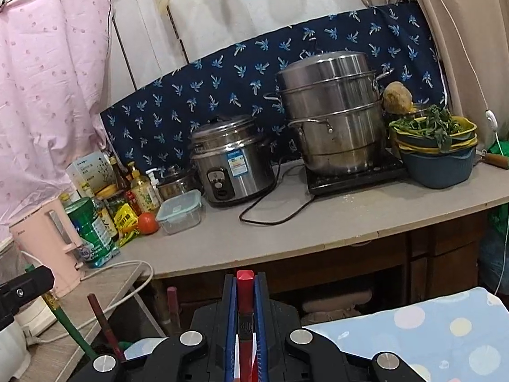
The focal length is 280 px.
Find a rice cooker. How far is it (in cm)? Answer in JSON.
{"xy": [230, 154], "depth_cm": 82.4}
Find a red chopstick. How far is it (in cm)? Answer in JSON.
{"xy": [109, 336], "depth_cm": 23.1}
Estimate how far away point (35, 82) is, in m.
0.75
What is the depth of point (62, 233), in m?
0.66
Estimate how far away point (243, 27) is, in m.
0.98
